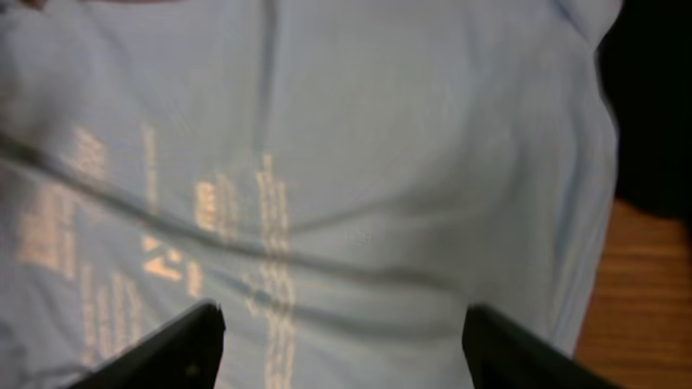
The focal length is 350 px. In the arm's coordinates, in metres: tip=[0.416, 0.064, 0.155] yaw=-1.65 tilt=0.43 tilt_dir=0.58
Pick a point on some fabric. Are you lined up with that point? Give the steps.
Fabric: at (366, 139)
Spot straight below the gripper: (406, 221)
Error right in the image ≈ -0.030 m
Error up in the image ≈ 0.058 m
Image right, in the arm's axes = (cos(yaw), sin(yaw)) = (cos(-1.65), sin(-1.65)) = (-0.079, -0.997)
Image up, in the arm's axes = (-sin(yaw), cos(yaw)) = (0.997, -0.079)
Move = error right * image right + error up * image up = -0.030 * (-0.079, -0.997) + 0.058 * (0.997, -0.079) = (0.060, 0.025) m
Target = tip + move = (0.416, 0.064) + (0.060, 0.025) = (0.476, 0.089) m
Distance to move = sqrt(0.060^2 + 0.025^2) = 0.065 m
Lined up (within 0.02 m)? 0.065 >= 0.02, so no
